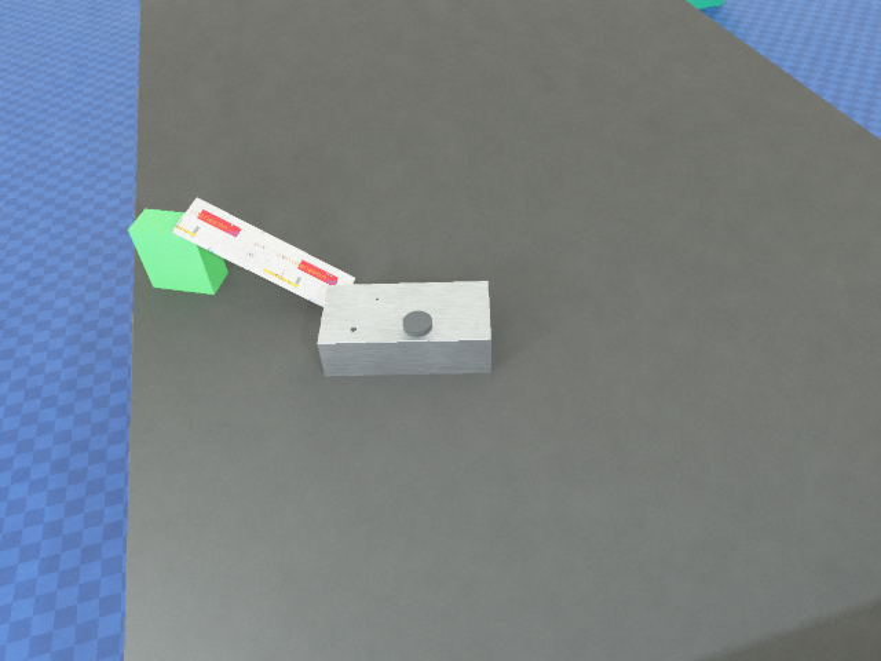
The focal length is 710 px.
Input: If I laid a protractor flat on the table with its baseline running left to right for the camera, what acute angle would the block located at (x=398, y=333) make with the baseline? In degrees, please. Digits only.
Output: 0
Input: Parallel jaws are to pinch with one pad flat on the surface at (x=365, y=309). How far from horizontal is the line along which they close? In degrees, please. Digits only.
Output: 90
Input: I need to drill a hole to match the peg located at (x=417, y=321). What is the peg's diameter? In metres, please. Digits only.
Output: 0.03
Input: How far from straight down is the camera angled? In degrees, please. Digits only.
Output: 44
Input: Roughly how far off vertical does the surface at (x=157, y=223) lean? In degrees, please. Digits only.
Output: 90
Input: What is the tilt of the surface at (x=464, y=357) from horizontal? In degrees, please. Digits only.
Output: 90
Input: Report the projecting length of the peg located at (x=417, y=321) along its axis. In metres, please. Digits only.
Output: 0.01
